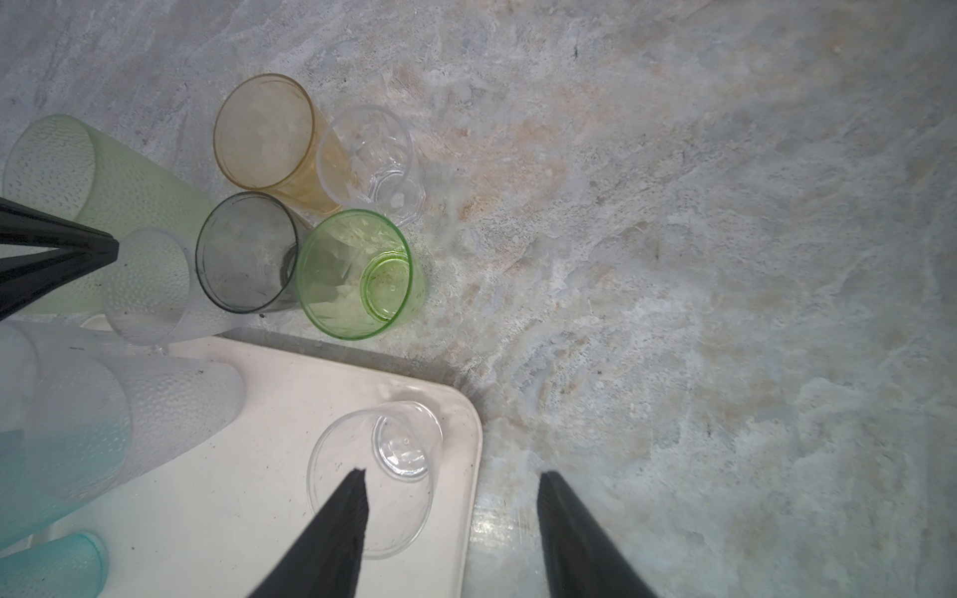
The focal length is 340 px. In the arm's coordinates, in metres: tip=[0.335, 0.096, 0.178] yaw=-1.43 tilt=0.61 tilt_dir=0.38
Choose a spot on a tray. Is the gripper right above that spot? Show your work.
Tray: at (197, 528)
Where the gripper would land: (485, 396)
Gap right in the image ≈ -0.245 m
Gap up in the image ≈ -0.108 m
Image right, in the arm's axes = (cos(yaw), sin(yaw)) = (cos(-1.43), sin(-1.43)) = (0.140, -0.990)
Image up, in the arm's axes = (-sin(yaw), cos(yaw)) = (0.990, 0.140)
Move = gap right × image right + gap up × image up = -0.245 × (0.140, -0.990) + (-0.108) × (0.990, 0.140) = (-0.141, 0.227) m
New position = tip + move = (0.335, 0.096) + (-0.141, 0.227) = (0.194, 0.323) m
Length of the move = √((-0.141)² + 0.227²) = 0.267 m
Lined up (within 0.02 m)? 0.267 ≥ 0.02, so no
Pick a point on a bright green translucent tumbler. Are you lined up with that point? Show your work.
Bright green translucent tumbler: at (360, 281)
Where the gripper would land: (485, 396)
Gap right in the image ≈ -0.100 m
Gap up in the image ≈ 0.086 m
Image right, in the arm's axes = (cos(yaw), sin(yaw)) = (cos(-1.43), sin(-1.43)) = (0.140, -0.990)
Image up, in the arm's axes = (-sin(yaw), cos(yaw)) = (0.990, 0.140)
Move = gap right × image right + gap up × image up = -0.100 × (0.140, -0.990) + 0.086 × (0.990, 0.140) = (0.071, 0.111) m
New position = tip + move = (0.335, 0.096) + (0.071, 0.111) = (0.406, 0.207) m
Length of the move = √(0.071² + 0.111²) = 0.132 m
Lined up (within 0.02 m)? 0.132 ≥ 0.02, so no
